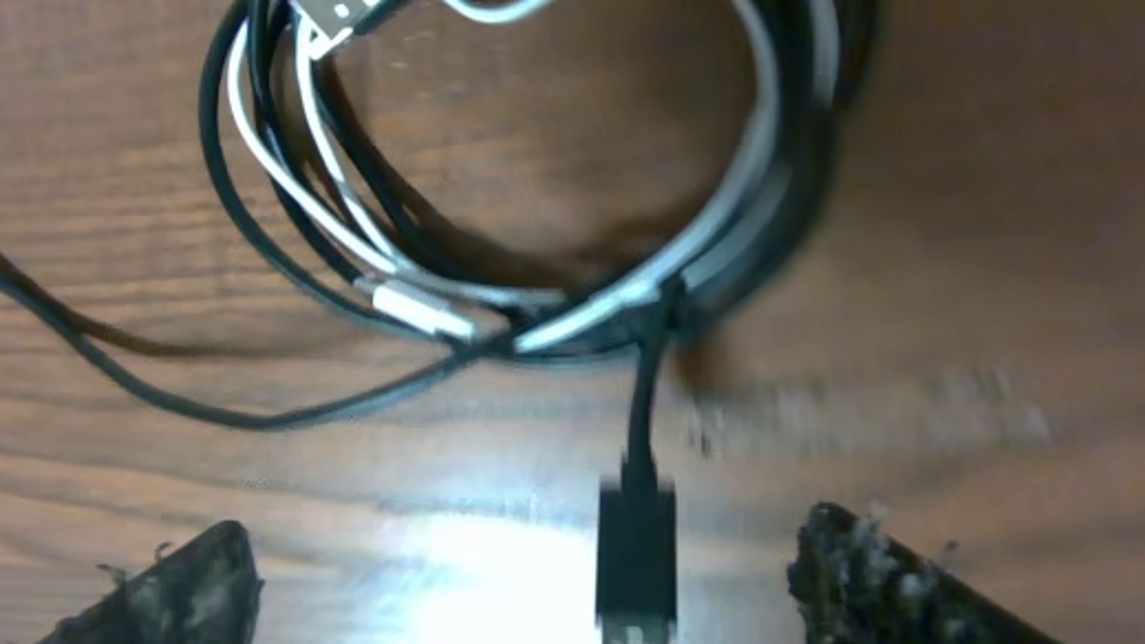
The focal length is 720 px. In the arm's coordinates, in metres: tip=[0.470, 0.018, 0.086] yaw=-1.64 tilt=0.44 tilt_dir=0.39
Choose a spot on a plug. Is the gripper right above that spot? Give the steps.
Plug: at (654, 603)
Spot straight below the gripper: (582, 449)
Offset right in the image ≈ 0.019 m
Offset up in the image ≈ -0.017 m
Image right, in the arm's axes = (cos(yaw), sin(yaw)) = (cos(-1.64), sin(-1.64)) = (-0.069, -0.998)
Image up, in the arm's axes = (-sin(yaw), cos(yaw)) = (0.998, -0.069)
Move = offset right · image right + offset up · image up = 0.019 · (-0.069, -0.998) + (-0.017) · (0.998, -0.069) = (-0.018, -0.018) m
Target = tip + move = (0.470, 0.018) + (-0.018, -0.018) = (0.452, 0.000) m
Length of the move = √((-0.018)² + (-0.018)²) = 0.025 m
Lined up (within 0.02 m)? 0.025 ≥ 0.02, so no
